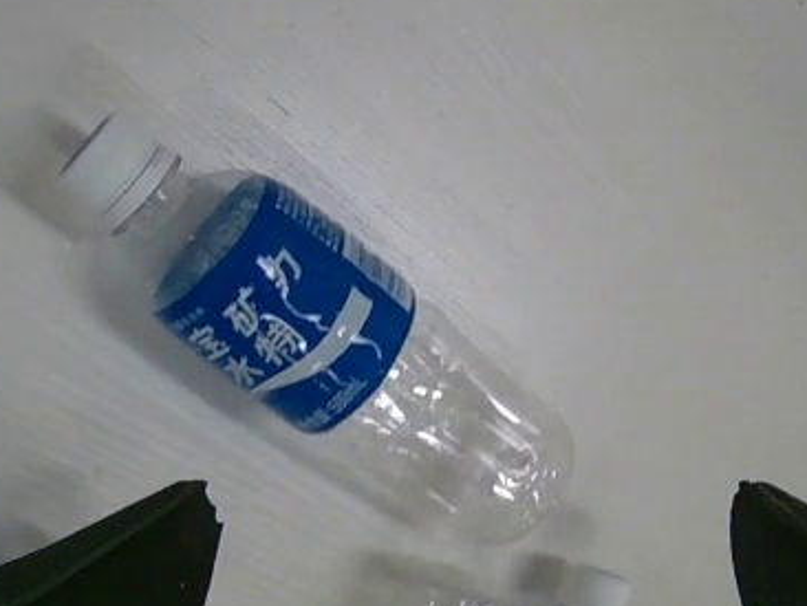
> From this photo, how wide is the bottle seen at (x=298, y=314)?
63 millimeters or so.
> Tell me the distance from the camera to the bottle seen at (x=298, y=314).
Estimated at 272 millimeters.
